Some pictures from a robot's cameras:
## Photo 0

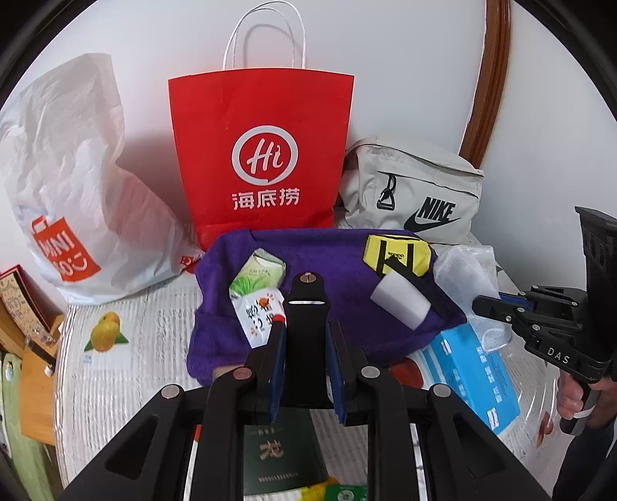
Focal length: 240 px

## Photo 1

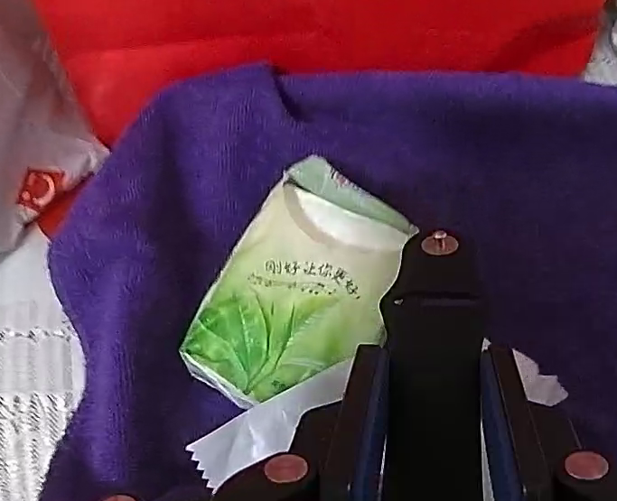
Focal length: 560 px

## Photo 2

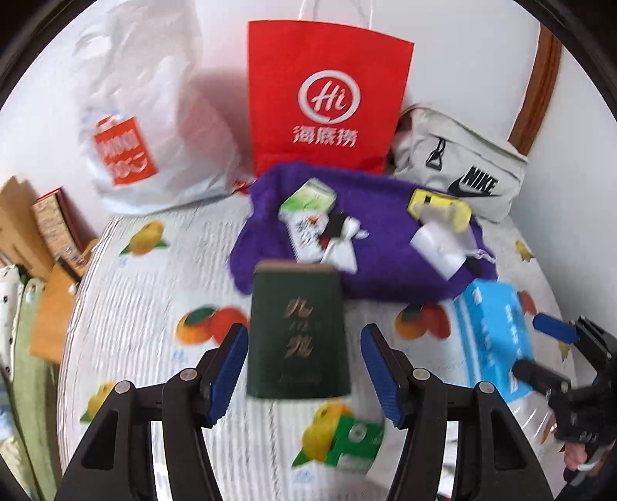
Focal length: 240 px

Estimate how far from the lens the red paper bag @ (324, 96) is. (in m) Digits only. 0.265
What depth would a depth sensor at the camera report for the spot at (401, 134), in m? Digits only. 0.371
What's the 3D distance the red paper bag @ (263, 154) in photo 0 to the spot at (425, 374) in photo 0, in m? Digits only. 0.352
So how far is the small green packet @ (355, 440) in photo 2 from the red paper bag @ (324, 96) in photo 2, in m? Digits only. 0.410
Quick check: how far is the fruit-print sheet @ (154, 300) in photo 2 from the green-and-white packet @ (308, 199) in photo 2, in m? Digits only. 0.241
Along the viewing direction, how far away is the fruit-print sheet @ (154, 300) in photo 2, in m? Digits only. 0.242
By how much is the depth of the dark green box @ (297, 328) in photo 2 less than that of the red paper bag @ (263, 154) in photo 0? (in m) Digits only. 0.093
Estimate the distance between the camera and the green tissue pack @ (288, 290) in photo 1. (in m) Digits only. 0.167
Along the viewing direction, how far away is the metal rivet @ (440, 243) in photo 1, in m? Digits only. 0.135
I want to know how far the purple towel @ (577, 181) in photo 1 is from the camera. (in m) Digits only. 0.214
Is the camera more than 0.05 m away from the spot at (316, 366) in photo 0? yes
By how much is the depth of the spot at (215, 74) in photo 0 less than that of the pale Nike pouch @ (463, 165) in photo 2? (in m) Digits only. 0.153
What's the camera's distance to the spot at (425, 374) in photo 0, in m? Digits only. 0.258
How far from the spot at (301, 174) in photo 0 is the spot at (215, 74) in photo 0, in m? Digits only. 0.178
